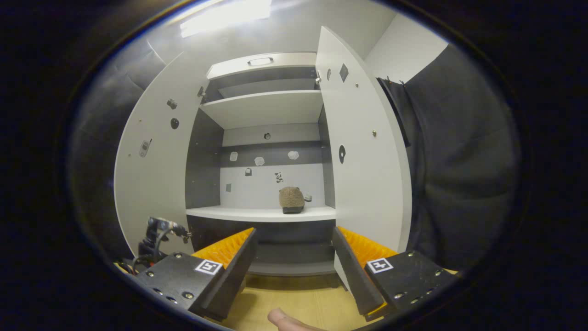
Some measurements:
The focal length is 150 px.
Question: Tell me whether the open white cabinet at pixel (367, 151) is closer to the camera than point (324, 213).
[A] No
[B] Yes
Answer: B

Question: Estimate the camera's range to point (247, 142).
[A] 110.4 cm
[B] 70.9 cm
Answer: B

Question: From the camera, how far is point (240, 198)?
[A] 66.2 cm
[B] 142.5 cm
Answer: A

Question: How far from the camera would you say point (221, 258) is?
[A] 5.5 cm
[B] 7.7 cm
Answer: B

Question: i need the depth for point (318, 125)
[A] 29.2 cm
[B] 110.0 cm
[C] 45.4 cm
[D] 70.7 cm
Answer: D

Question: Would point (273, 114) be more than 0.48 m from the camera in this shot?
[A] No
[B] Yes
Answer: B

